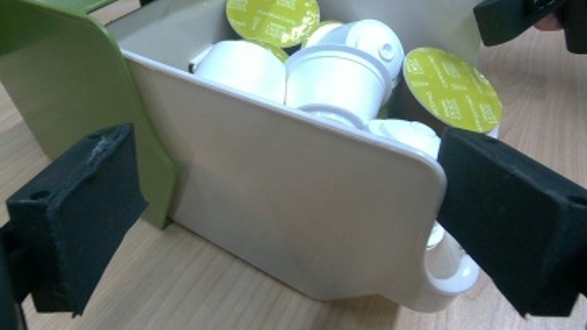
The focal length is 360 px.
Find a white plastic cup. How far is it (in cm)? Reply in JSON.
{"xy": [338, 79], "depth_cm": 15.3}
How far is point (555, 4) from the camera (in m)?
0.162
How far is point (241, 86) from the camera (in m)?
0.152
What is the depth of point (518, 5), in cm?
16.1
